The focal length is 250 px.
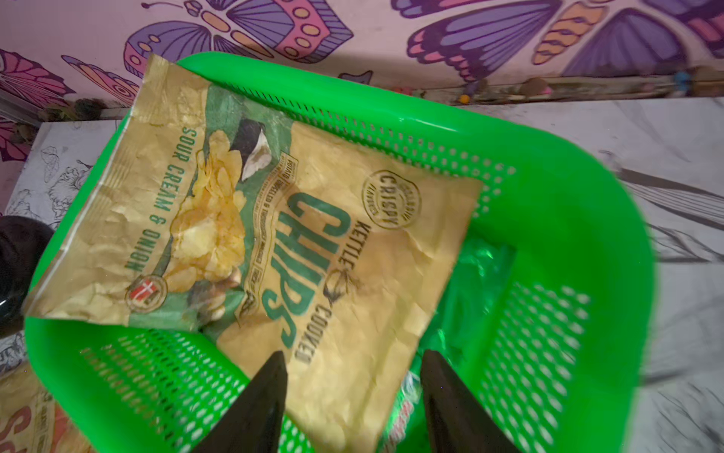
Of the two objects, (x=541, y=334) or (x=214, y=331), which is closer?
(x=541, y=334)

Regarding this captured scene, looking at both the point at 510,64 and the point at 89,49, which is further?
the point at 89,49

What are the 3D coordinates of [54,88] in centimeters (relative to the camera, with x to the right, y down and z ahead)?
(-46.8, -19.3, 39.3)

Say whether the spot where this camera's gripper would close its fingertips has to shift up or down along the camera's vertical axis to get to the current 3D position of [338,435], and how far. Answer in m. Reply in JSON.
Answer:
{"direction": "down", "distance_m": 0.080}

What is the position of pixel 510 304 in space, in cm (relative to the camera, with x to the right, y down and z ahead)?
(11.1, 5.5, 18.2)

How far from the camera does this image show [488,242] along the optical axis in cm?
19.5

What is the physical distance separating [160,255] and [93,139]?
0.326 metres

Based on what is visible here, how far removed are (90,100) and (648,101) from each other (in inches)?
27.85

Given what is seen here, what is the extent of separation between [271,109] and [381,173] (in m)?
0.106

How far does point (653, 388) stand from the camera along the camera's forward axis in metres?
0.178

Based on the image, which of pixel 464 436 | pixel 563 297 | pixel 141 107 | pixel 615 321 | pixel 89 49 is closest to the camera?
pixel 464 436

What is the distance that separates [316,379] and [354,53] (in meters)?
0.278

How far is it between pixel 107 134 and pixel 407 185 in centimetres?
46.5

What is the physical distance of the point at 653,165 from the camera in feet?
0.682

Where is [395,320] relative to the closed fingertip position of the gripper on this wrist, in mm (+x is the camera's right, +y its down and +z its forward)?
(27, 13, 82)

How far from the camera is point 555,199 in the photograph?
0.146m

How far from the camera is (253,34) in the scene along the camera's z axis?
25.9 centimetres

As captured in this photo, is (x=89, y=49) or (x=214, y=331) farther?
(x=89, y=49)

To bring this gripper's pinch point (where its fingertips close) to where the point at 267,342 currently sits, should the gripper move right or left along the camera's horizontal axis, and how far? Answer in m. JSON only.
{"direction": "left", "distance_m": 0.069}

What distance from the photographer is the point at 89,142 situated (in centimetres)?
38.6

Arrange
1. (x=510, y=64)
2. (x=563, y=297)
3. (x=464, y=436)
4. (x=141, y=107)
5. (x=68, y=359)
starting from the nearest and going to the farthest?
(x=464, y=436) → (x=563, y=297) → (x=68, y=359) → (x=141, y=107) → (x=510, y=64)

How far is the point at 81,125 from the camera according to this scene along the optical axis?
400 mm

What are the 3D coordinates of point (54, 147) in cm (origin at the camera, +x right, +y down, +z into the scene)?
(-47.9, -11.0, 40.3)

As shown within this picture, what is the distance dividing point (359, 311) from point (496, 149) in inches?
5.10

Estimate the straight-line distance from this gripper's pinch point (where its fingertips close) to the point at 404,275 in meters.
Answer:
0.095

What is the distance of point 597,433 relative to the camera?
0.113 meters

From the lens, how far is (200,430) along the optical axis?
0.162 meters
